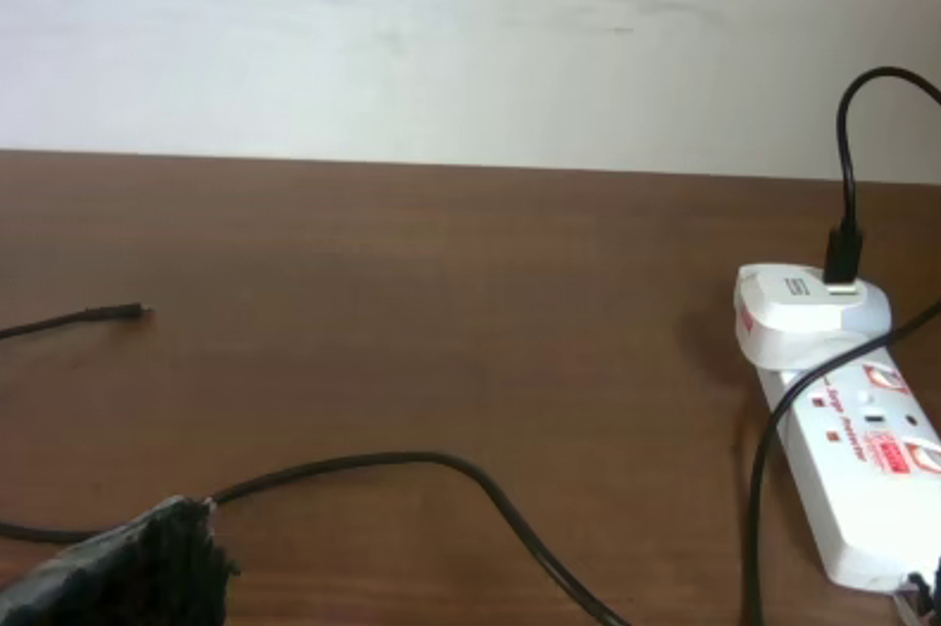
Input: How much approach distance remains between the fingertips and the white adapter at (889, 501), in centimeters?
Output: That'd be 16.3 centimeters.
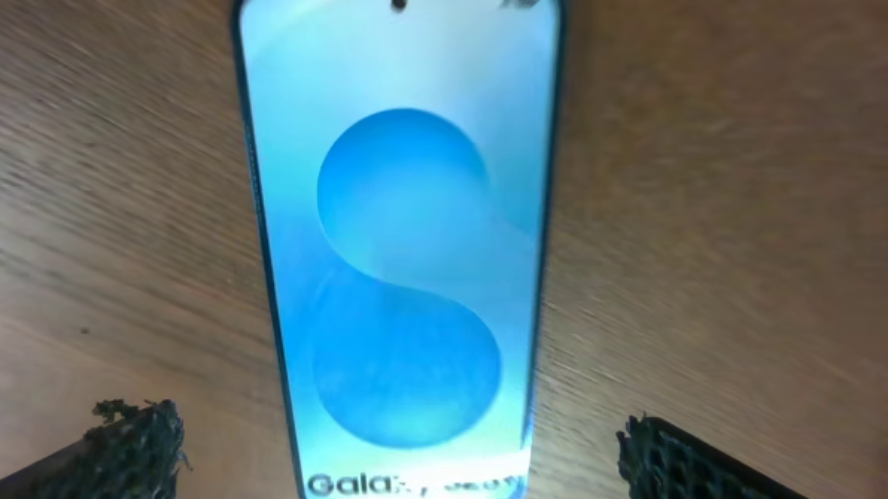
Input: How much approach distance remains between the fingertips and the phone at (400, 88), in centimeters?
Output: That'd be 5.1 centimeters.
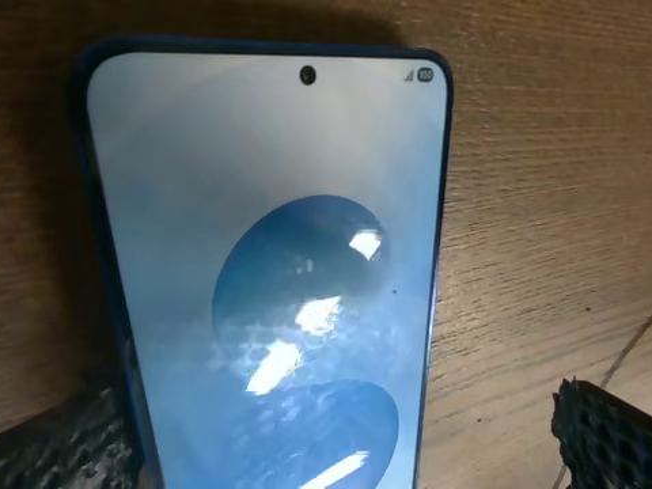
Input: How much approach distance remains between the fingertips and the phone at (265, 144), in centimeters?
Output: That'd be 0.6 centimeters.
